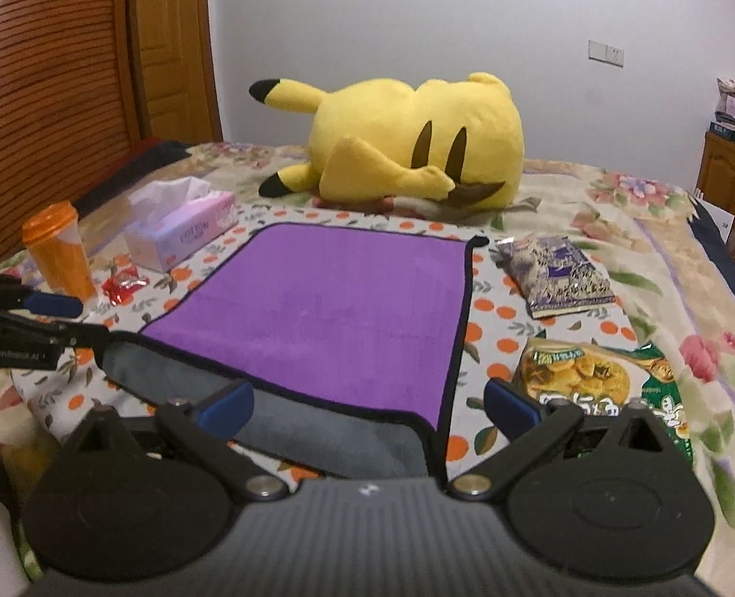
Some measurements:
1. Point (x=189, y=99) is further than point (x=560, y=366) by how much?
around 4.2 ft
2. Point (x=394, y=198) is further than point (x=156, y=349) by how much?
around 1.1 ft
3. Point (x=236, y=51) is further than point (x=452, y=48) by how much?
around 0.9 ft
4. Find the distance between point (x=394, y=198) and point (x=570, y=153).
around 4.0 ft
